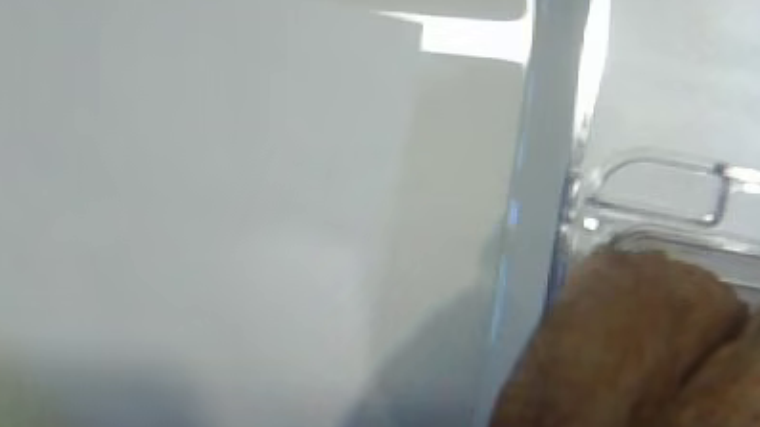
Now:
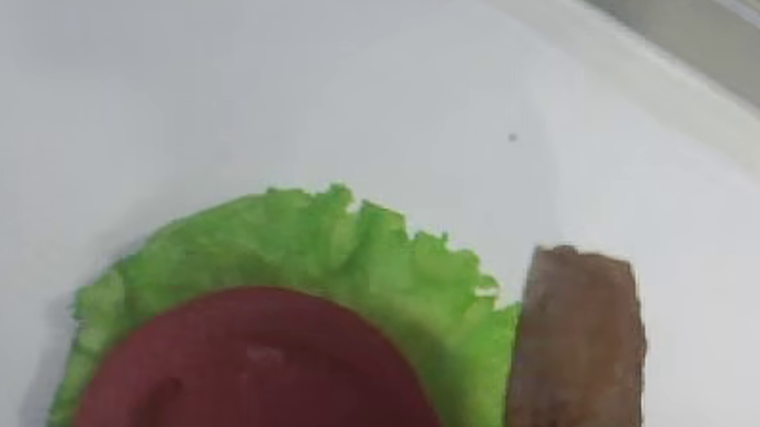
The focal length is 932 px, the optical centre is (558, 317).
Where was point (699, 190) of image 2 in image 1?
[117, 7]
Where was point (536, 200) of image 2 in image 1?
out of view
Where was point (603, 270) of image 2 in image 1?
moved
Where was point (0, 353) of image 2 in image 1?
out of view
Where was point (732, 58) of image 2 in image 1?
out of view
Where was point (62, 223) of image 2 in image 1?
out of view
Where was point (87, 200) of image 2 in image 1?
out of view
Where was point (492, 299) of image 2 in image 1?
out of view
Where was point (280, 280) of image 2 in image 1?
out of view
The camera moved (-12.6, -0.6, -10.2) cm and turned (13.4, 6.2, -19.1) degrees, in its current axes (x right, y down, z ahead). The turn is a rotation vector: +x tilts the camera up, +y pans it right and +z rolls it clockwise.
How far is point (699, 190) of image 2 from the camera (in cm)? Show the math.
Match in image 1: (117, 7)
Lens distortion: small
Corrected for the turn = (117, 7) rotated by (-13.4, -6.2, 19.1) degrees = (114, 83)
Disparity in x = 114 - 699 = -585 px
Pixels from centre = 114 - 558 = -444 px
Depth = (focal length * move right - pixels from centre * move ahead) / disparity = (932 * (-12.6) - (-444) * (-10.2)) / (-585) = (-11743.2 - 4528.8) / (-585) = -16272 / (-585) = 27.8 cm
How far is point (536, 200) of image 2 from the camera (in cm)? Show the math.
Match in image 1: out of view, so can't triangulate
Depth by eye: about 26.8 cm
